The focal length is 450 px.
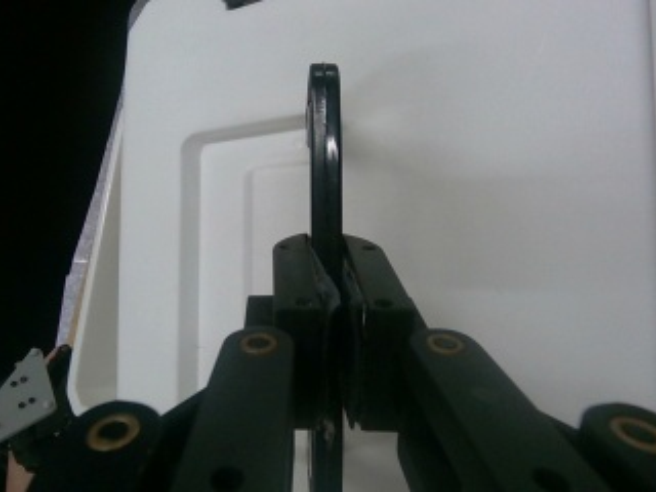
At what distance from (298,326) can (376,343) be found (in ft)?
0.045

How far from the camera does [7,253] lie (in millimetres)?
990

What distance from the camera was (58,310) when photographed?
1139mm

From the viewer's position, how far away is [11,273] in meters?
1.008

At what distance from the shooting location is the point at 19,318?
1.048 meters

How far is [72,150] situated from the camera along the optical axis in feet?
3.528

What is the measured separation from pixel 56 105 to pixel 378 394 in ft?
3.944

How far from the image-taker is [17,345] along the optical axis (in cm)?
105.9

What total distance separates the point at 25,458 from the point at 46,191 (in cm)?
90.5

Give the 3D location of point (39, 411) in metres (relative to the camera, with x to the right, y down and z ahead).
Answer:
(-0.216, 0.124, 0.314)

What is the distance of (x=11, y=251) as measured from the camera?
0.996 m

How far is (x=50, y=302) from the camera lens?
1.115 meters

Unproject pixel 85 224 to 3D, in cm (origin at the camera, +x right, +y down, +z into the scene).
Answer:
(-65.7, -5.9, 114.7)

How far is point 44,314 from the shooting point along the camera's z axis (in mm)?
1107

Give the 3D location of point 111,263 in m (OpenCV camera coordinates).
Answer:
(-0.166, 0.013, 0.328)
